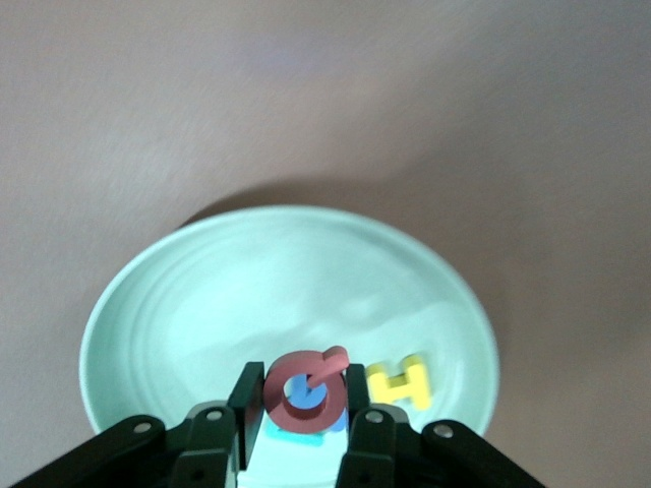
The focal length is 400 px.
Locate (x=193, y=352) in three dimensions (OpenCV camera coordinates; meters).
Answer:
(-0.071, 0.055, 0.208)

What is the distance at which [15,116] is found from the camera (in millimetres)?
166

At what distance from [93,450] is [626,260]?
235mm

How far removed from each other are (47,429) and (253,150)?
21.0cm

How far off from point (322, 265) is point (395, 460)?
10.5 centimetres

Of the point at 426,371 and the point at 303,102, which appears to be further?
the point at 426,371

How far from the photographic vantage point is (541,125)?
17.1 centimetres

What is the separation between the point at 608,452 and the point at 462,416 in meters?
0.119

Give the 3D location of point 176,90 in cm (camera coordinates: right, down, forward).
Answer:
(-6.3, -6.6, 16.3)

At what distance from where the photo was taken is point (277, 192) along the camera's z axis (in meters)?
0.180

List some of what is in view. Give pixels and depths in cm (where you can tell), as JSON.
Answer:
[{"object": "mint green plate", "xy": [183, 304], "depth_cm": 19.6}, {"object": "teal letter", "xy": [313, 439]}]

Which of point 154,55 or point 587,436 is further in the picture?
point 587,436

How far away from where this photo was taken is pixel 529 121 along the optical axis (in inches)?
6.70

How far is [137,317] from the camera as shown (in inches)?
7.62

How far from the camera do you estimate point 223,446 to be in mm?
97

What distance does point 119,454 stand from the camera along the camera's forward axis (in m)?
0.097

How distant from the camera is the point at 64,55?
157 millimetres

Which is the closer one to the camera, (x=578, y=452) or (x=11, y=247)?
(x=11, y=247)
